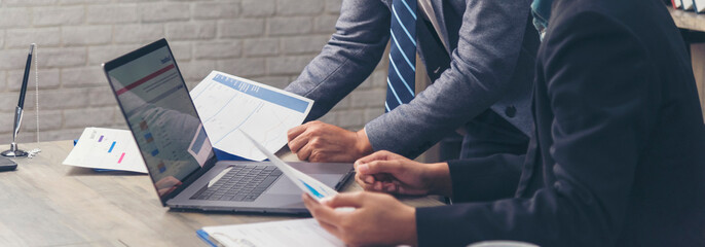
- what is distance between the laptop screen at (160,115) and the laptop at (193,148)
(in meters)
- approximately 0.120 meters
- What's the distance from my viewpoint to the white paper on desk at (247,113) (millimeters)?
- approximately 2377 millimeters
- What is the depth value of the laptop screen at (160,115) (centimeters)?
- approximately 198.3 centimeters
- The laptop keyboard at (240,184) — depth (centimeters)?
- approximately 203.2 centimeters
